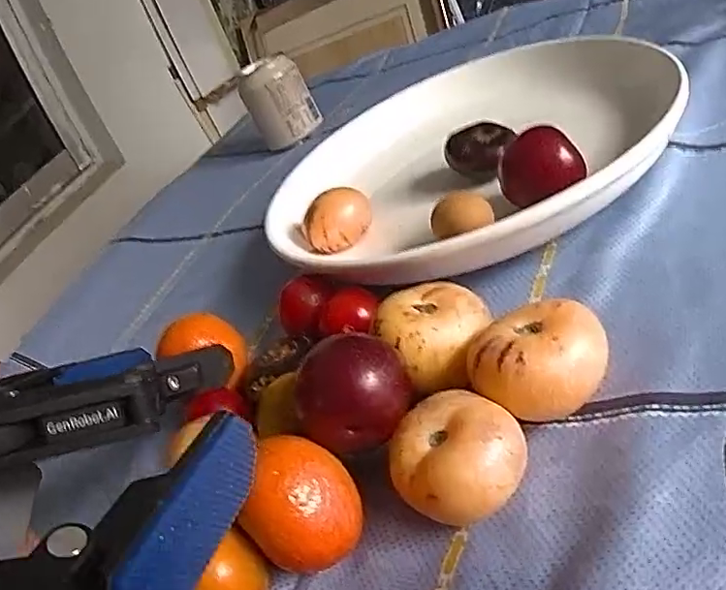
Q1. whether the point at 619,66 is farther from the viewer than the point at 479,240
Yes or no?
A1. Yes

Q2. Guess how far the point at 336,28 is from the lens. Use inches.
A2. 58.1 inches

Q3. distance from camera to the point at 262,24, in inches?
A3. 63.3 inches

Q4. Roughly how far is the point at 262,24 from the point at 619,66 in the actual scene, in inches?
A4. 59.0 inches

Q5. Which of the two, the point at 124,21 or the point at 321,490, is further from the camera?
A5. The point at 124,21

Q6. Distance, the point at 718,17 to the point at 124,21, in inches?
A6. 59.6 inches

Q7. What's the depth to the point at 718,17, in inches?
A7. 15.0 inches

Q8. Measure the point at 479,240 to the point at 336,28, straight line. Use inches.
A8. 56.2 inches

